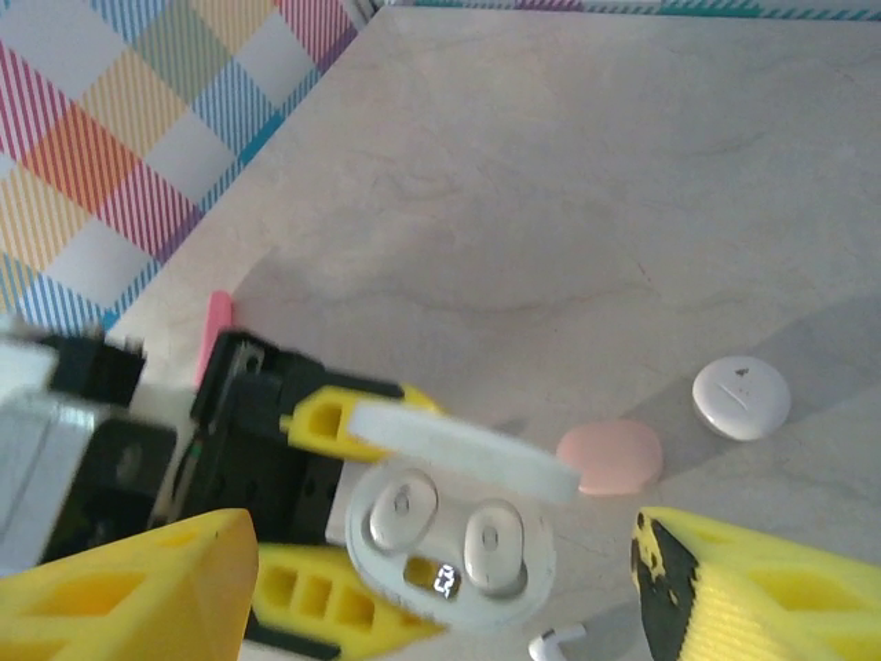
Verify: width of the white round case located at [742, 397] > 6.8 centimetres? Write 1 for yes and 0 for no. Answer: 0
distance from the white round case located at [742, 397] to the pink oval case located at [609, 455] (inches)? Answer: about 3.1 inches
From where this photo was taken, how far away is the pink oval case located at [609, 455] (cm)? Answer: about 31.0 centimetres
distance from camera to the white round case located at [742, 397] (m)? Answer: about 0.299 metres
